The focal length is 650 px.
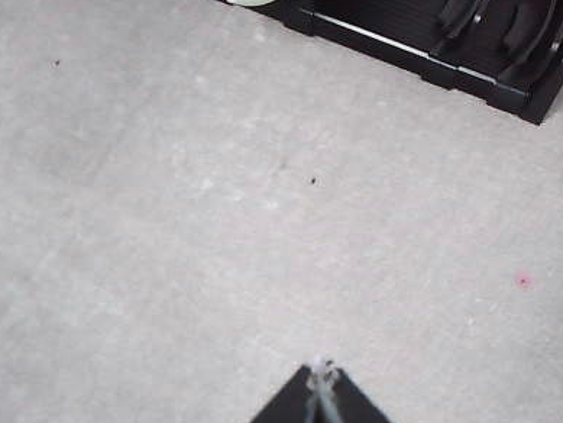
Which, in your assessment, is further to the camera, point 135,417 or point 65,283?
point 65,283

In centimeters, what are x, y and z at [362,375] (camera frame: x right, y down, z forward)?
(5.3, 10.7, 41.7)

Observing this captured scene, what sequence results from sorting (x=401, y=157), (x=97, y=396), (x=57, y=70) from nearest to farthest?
(x=97, y=396)
(x=401, y=157)
(x=57, y=70)

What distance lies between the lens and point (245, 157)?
1.557ft

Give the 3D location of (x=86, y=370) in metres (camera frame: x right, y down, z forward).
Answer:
(-0.129, 0.105, 0.437)

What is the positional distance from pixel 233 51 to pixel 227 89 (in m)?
0.03

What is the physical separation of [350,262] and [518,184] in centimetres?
13.0

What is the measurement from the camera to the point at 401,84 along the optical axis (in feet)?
1.58

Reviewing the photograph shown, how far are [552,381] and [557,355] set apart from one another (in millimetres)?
17

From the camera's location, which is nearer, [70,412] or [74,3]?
[70,412]

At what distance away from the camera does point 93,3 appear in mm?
527

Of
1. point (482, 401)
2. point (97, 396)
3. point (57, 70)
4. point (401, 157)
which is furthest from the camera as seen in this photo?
point (57, 70)

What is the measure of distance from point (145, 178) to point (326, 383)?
1.243 feet

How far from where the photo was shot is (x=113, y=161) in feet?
1.58

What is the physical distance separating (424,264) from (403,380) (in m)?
0.08

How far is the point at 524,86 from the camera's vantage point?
44.3 cm

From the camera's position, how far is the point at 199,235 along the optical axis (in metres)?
0.46

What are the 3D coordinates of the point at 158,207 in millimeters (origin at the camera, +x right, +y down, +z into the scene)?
(-86, -2, 469)

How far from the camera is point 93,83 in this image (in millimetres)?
504

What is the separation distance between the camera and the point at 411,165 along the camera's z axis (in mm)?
460

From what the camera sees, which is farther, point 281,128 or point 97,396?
point 281,128

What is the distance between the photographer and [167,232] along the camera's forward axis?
0.46 m

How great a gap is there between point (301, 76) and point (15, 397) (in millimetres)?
297
